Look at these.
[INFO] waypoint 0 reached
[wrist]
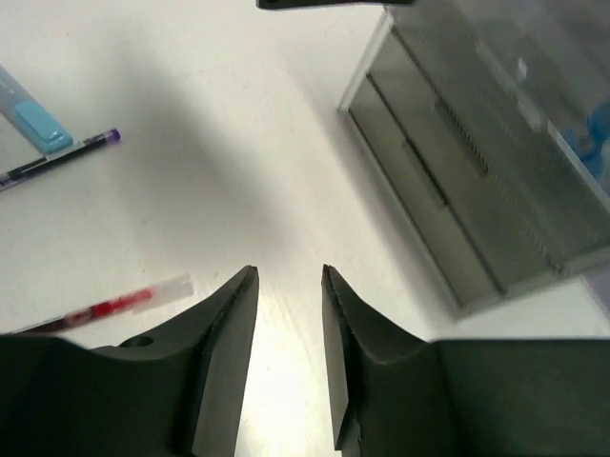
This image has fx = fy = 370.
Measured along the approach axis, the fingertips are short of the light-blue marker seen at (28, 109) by 17.7 cm.
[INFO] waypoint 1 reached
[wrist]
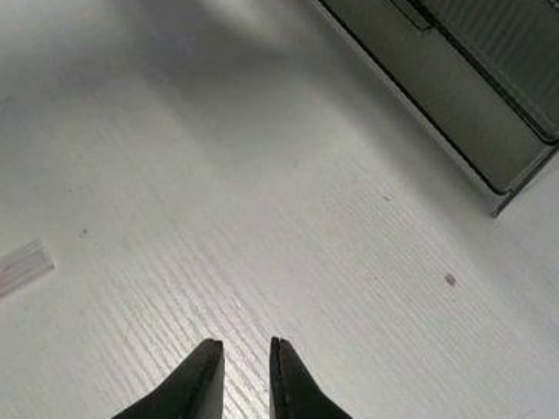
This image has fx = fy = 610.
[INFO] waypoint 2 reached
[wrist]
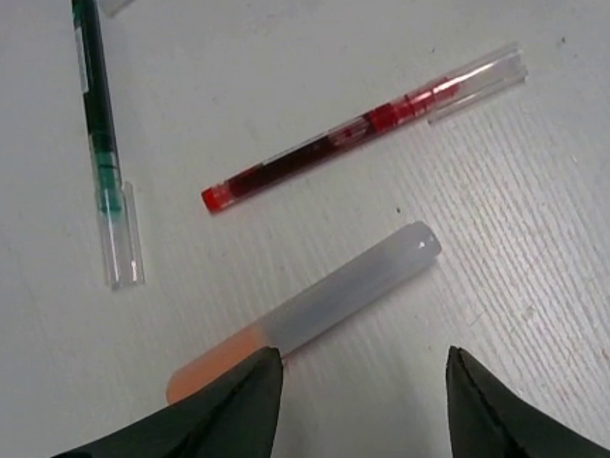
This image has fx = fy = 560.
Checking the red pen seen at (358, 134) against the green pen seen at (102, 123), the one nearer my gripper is the red pen.
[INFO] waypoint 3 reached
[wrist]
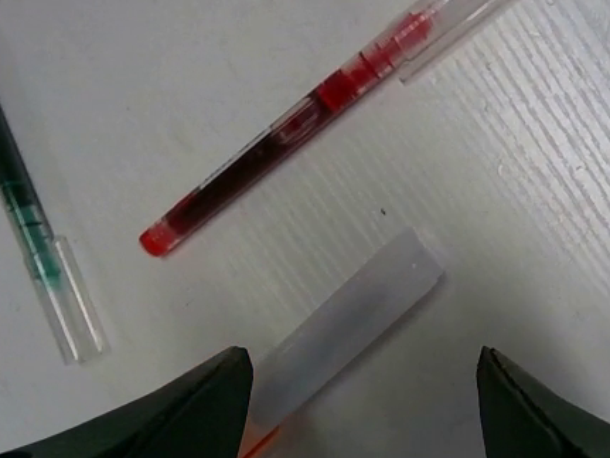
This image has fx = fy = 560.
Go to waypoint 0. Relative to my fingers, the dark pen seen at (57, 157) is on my left.
